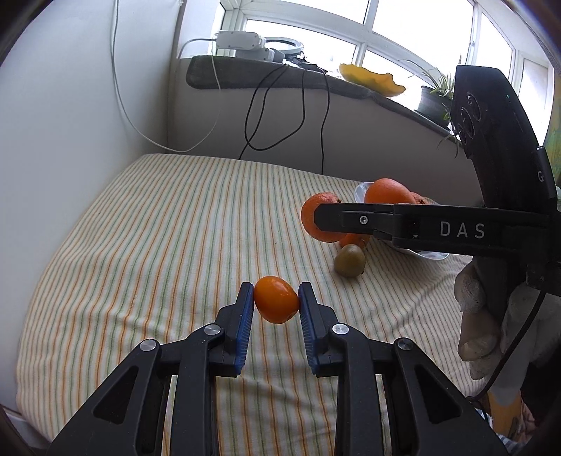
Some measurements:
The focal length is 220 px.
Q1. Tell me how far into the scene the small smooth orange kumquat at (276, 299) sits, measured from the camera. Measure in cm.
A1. 11.0cm

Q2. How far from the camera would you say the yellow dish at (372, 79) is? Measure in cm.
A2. 38.9cm

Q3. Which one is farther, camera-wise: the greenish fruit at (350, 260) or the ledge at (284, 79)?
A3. the ledge

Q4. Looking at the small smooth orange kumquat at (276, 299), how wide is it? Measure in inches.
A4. 0.9in

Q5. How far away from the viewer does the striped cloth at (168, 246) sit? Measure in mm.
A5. 198mm

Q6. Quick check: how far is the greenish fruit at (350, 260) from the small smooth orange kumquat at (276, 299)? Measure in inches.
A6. 4.7in

